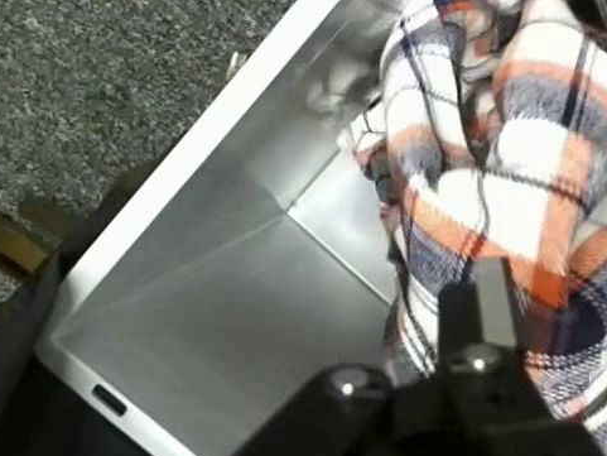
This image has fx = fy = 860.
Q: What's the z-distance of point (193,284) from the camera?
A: 606mm
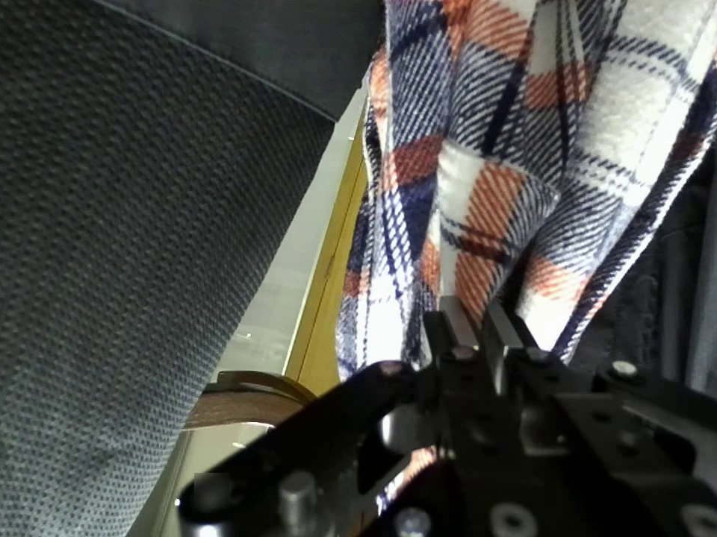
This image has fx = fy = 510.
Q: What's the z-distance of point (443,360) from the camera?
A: 119mm
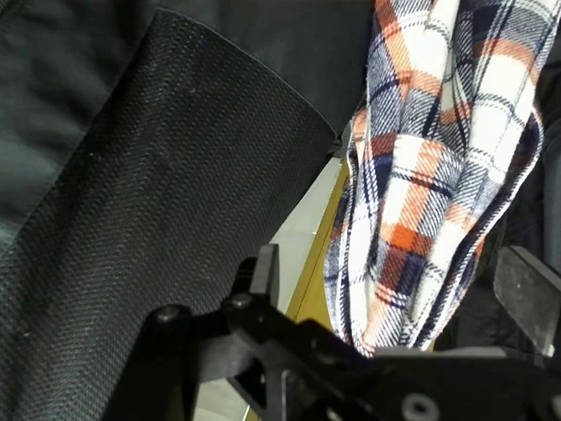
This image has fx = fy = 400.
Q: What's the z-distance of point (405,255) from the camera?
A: 221mm
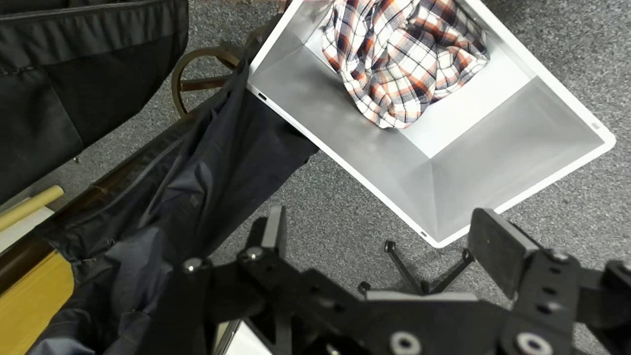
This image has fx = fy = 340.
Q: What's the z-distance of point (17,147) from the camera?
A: 323mm
